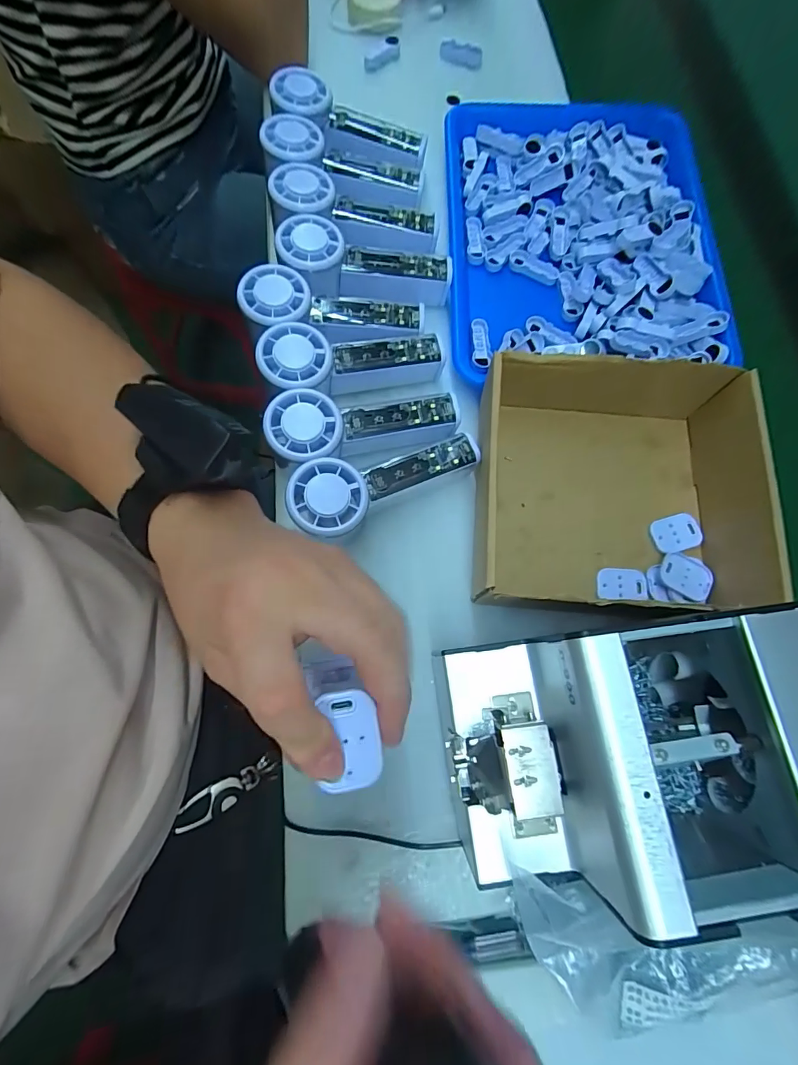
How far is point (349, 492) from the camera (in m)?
0.321
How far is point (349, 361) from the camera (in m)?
0.346
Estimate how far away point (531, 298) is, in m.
0.407
